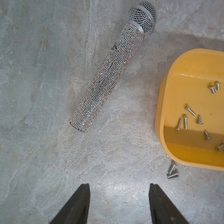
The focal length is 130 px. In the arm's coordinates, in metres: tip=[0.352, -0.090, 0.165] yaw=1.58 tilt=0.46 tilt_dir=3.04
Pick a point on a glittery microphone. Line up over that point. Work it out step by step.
Glittery microphone: at (111, 78)
Where the gripper would land: (116, 142)
Offset right in the image ≈ -0.010 m
Offset up in the image ≈ 0.108 m
Image right, in the arm's axes = (cos(yaw), sin(yaw)) = (cos(1.58), sin(1.58)) = (-0.009, 1.000)
Image up, in the arm's axes = (-sin(yaw), cos(yaw)) = (-1.000, -0.009)
Move = offset right * image right + offset up * image up = -0.010 * (-0.009, 1.000) + 0.108 * (-1.000, -0.009) = (-0.108, -0.011) m
Target = tip + move = (0.352, -0.090) + (-0.108, -0.011) = (0.244, -0.101) m
Distance to move = sqrt((-0.108)^2 + (-0.011)^2) = 0.109 m
Lined up to begin with (within 0.02 m)? 0.109 >= 0.02, so no
